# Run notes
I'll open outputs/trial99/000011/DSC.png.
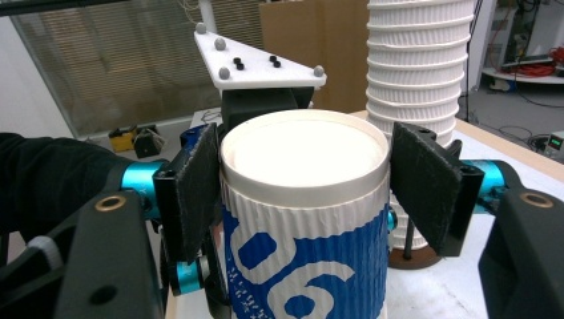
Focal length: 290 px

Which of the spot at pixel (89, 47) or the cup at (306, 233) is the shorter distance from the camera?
Pretty sure it's the cup at (306, 233).
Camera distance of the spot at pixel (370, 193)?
3.4 inches, roughly.
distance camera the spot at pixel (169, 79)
The depth is 99.3 inches.
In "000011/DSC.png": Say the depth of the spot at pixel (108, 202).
Roughly 2.8 inches.
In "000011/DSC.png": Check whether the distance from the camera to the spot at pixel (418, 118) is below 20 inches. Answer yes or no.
yes
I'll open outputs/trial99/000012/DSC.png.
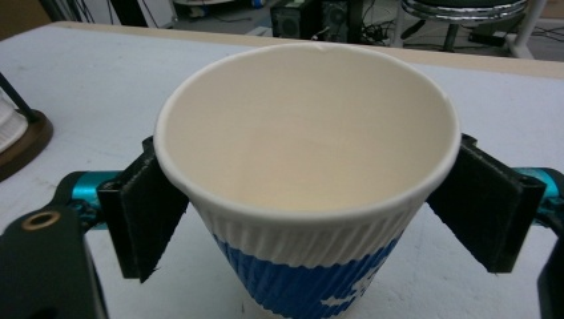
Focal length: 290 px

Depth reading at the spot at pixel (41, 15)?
The depth is 59.0 inches.
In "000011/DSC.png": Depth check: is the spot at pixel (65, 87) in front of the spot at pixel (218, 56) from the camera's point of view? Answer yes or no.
no
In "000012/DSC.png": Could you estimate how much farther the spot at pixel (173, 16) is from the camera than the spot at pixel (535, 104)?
Just about 80.4 inches.
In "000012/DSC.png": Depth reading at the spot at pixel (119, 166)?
I'd say 8.3 inches.
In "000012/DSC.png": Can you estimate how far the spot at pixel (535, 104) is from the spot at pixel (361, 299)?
The distance is about 8.0 inches.
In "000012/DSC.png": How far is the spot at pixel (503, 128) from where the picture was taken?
It's roughly 7.8 inches from the lens.
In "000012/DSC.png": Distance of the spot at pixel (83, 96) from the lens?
The depth is 11.8 inches.
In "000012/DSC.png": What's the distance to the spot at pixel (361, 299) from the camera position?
It's 5.0 inches away.
